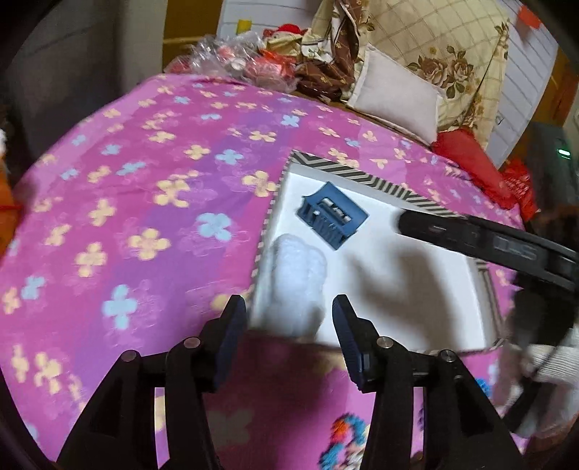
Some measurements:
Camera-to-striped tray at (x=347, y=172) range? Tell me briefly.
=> About 28.5 cm.
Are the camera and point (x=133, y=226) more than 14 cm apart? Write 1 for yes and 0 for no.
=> 1
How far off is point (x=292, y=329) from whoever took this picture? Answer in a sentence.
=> It's roughly 14.9 cm from the lens.
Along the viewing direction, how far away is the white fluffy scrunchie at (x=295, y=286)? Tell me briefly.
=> Estimated at 16.1 cm.
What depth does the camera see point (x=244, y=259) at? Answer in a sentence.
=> That's 20.9 cm.
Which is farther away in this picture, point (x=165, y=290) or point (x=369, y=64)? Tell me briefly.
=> Point (x=369, y=64).
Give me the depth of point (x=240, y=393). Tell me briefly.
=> About 13.8 cm.
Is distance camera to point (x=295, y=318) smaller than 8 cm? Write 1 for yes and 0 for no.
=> 0
